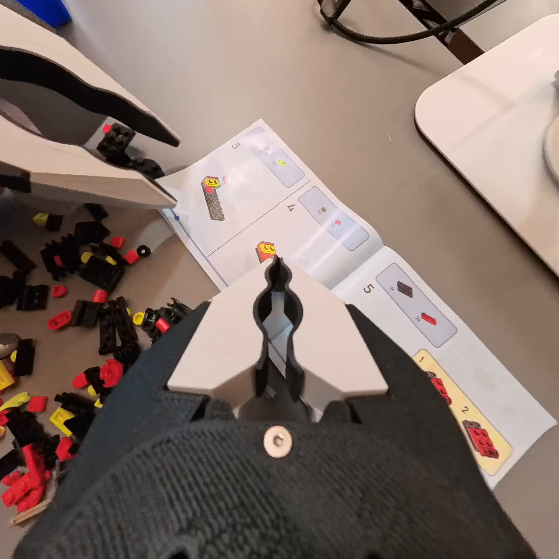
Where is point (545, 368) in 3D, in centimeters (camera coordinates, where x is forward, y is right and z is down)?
(13.8, 15.6, 5.2)

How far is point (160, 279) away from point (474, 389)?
0.20m

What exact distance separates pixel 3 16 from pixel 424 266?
0.24 m

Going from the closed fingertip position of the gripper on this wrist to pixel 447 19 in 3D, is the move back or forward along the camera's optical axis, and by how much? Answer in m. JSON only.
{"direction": "forward", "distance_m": 0.038}

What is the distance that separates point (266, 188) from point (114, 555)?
0.17m

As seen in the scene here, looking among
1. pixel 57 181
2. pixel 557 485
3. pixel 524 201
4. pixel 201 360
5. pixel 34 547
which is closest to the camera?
pixel 34 547

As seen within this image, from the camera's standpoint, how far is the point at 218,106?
18.2 centimetres

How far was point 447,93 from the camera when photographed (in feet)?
0.57

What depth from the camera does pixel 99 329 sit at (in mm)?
147

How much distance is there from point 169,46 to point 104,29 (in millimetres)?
61

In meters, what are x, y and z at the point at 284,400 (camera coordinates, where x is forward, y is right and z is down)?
(0.139, 0.003, 0.072)

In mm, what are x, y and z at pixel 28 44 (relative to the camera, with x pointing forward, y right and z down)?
(105, -112, -105)

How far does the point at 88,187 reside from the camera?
0.11 m

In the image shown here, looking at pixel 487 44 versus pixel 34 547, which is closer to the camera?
pixel 34 547

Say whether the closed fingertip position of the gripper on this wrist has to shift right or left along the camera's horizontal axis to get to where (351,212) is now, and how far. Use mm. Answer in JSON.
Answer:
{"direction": "right", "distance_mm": 50}

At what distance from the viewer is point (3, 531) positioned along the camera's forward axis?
130 millimetres

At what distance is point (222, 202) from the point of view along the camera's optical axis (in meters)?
0.16

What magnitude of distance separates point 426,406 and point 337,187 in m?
0.14

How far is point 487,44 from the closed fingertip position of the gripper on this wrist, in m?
0.24

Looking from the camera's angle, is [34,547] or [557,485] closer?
[34,547]

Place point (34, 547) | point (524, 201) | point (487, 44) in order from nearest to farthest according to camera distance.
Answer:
point (34, 547), point (524, 201), point (487, 44)

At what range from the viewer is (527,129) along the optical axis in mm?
165

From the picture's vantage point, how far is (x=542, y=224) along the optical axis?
0.15 m

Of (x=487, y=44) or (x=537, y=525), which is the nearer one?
(x=537, y=525)

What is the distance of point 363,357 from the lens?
0.239 ft

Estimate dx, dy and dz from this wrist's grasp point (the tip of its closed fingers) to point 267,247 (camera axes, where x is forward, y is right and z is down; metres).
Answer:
(0.005, -0.008, -0.007)

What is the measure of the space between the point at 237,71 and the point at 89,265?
0.18m
